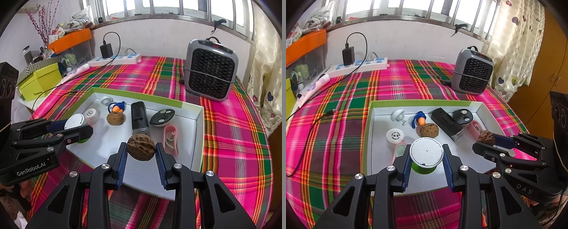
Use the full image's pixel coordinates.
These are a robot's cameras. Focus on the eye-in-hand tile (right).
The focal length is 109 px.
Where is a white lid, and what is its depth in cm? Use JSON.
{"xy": [426, 151], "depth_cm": 10.4}
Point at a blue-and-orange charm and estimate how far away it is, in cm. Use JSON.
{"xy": [420, 119], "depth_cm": 18.1}
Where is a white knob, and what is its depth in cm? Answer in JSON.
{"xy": [397, 114], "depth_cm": 17.5}
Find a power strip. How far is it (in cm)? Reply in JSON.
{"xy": [374, 65], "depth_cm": 30.6}
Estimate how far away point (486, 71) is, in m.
0.252
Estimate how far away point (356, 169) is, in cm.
12.0
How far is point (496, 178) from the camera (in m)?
0.060
